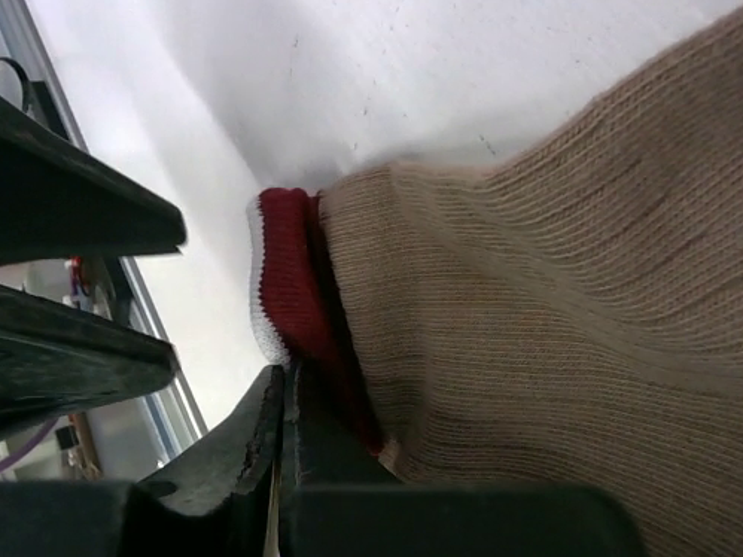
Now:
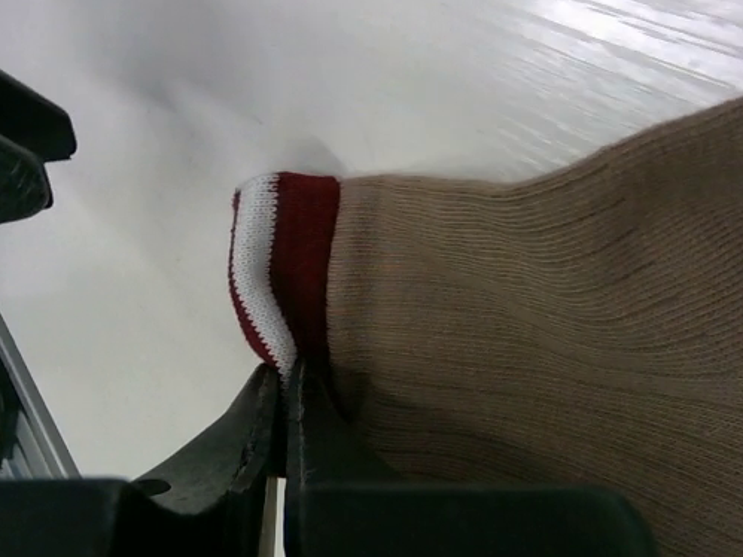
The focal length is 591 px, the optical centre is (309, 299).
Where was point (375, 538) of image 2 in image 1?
on the gripper
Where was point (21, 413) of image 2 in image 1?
[131, 301]
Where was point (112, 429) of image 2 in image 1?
[227, 388]
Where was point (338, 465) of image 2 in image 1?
on the gripper
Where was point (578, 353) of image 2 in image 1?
moved
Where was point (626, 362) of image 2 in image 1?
moved
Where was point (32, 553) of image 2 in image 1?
on the gripper
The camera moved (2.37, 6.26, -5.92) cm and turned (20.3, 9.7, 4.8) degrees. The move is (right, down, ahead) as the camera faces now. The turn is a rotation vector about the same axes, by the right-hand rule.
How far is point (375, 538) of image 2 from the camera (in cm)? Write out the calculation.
Same point in image 1: it moves with the camera, so can't triangulate
Depth by eye ≈ 3.2 cm
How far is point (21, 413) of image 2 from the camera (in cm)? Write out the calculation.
Same point in image 1: (131, 301)
Lens distortion: small
With the camera's turn undone = (131, 301) rotated by (-20.3, -9.7, -4.8) degrees = (6, 551)
Shift in y = 551 − 413 = 138 px
Pixels from centre = 551 − 299 = 252 px
Depth = (focal length × move down − pixels from centre × move ahead) ÷ shift = (591 × 6.26 − 252 × (-5.92)) ÷ 138 = (3699.66 − (-1491.84)) ÷ 138 = 5191.5 ÷ 138 = 37.6 cm
